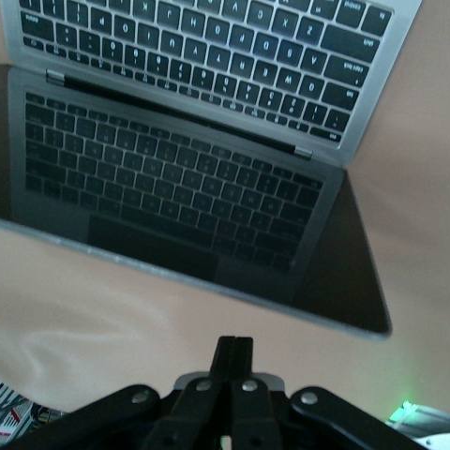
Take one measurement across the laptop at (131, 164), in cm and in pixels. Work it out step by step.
Actual span ≈ 24.2 cm
Edges: (10, 164), (345, 164)
Span in the image = 345 - 10 = 335 px
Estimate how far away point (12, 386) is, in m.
0.584
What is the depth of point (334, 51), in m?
0.268
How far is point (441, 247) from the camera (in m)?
0.354
